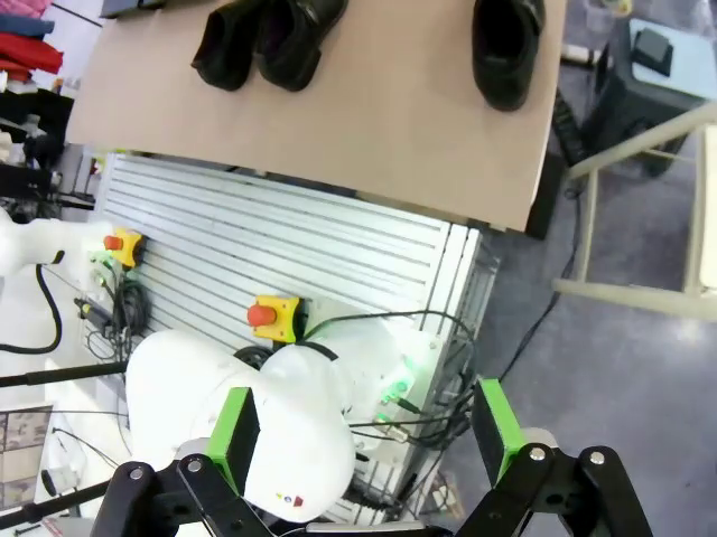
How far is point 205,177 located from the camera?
0.847m

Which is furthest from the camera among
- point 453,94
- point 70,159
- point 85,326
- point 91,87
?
point 70,159

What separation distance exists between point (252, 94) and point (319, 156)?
0.189m

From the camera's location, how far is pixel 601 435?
1.171m

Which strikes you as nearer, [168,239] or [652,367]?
[168,239]

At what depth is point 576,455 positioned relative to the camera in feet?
3.928

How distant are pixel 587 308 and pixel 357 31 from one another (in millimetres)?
1134

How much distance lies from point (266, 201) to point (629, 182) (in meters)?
1.177

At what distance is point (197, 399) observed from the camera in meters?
0.312

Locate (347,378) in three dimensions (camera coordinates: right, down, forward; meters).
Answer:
(-0.016, 0.127, 0.485)

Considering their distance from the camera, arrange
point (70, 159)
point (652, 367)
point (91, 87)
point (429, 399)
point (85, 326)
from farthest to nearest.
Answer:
point (70, 159) > point (652, 367) > point (85, 326) > point (91, 87) > point (429, 399)

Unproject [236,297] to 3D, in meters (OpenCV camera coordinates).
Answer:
(-0.253, 0.046, 0.805)

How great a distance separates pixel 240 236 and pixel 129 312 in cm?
39.5

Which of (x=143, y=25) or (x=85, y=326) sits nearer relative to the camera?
(x=143, y=25)

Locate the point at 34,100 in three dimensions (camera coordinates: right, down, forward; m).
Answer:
(-1.698, -0.908, 1.474)

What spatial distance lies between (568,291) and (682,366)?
1.838ft

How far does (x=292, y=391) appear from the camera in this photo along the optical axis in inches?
13.94

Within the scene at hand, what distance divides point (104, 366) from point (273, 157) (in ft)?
1.645

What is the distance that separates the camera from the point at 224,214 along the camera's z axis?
0.821 meters

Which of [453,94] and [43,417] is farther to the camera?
[43,417]

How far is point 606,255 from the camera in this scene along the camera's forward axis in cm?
119.0

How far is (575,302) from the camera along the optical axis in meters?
1.245

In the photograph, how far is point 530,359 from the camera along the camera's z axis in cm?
129.6
